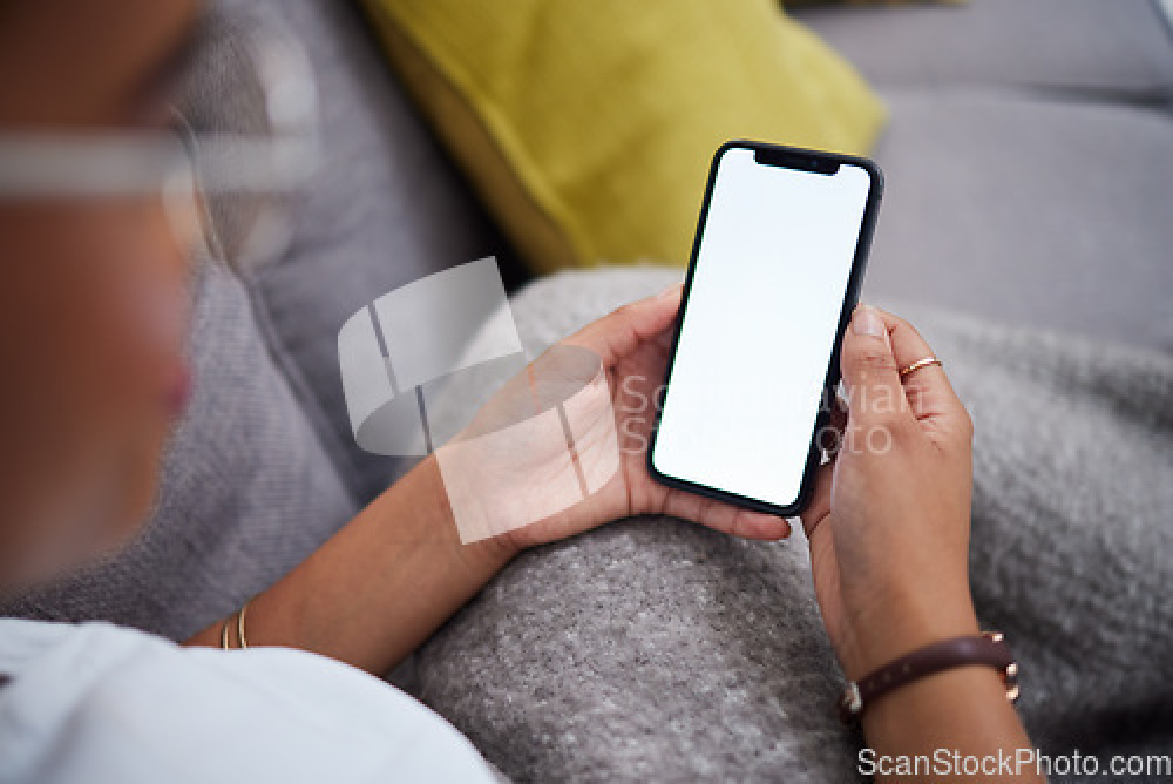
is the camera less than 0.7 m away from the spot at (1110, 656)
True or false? True.
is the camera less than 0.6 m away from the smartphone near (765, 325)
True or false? True.
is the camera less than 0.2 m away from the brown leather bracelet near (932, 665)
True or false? False.
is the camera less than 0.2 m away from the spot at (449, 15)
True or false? False.
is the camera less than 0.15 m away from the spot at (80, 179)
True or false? False.
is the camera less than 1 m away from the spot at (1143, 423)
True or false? True.
